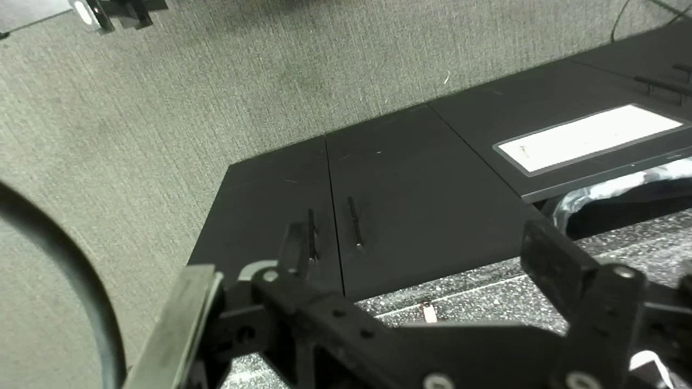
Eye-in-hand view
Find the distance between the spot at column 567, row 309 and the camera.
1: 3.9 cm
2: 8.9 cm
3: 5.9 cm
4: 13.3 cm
4
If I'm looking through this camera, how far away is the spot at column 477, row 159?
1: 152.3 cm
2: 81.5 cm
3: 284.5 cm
2
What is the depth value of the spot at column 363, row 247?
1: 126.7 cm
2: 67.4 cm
2
